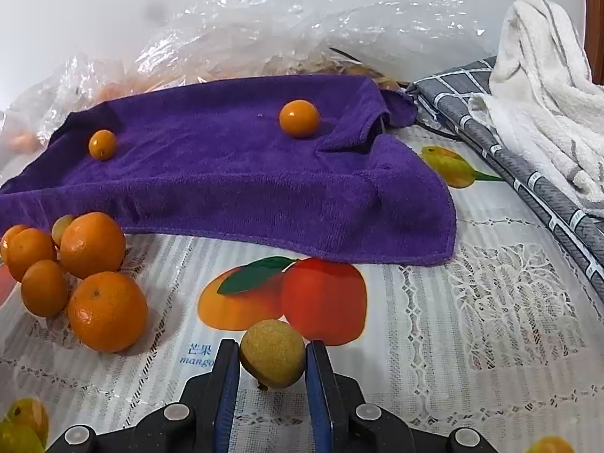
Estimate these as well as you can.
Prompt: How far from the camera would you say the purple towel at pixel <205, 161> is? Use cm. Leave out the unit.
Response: 25.2

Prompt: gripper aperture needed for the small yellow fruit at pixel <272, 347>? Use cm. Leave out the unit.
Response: 2.5

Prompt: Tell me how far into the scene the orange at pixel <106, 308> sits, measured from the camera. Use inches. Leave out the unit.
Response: 5.3

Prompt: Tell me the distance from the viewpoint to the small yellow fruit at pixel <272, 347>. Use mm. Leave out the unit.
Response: 111

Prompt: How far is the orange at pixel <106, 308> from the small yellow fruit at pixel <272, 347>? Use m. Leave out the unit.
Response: 0.079

